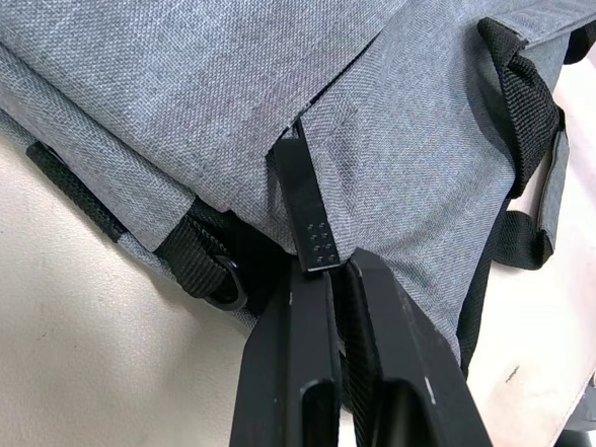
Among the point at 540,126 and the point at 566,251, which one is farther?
the point at 566,251

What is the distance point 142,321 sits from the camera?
0.10m

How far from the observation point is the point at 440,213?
11.7 centimetres

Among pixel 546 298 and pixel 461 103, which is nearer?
pixel 461 103

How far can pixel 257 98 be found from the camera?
0.09 m

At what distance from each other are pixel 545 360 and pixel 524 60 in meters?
0.13

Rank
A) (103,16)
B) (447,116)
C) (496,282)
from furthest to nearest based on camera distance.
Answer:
(496,282), (447,116), (103,16)

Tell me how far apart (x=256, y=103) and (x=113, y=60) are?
1.16 inches

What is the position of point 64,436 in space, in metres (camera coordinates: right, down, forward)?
(-0.053, 0.048, 0.090)

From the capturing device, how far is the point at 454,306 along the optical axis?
0.12 meters

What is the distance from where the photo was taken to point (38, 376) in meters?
0.09

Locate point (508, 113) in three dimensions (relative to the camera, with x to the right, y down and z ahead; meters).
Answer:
(0.074, -0.039, 0.139)

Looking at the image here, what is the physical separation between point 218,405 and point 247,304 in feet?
0.11

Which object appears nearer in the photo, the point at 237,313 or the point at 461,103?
the point at 237,313

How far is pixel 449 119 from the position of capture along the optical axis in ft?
0.42

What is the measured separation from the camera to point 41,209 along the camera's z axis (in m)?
0.10

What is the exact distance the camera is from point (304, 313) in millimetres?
70

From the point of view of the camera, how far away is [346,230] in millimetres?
93

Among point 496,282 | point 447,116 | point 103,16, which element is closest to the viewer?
point 103,16

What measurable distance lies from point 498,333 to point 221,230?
137mm

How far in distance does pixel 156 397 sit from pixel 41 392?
1.02 inches

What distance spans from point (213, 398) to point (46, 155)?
73 millimetres

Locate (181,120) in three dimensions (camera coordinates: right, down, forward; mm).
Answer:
(-23, -21, 80)
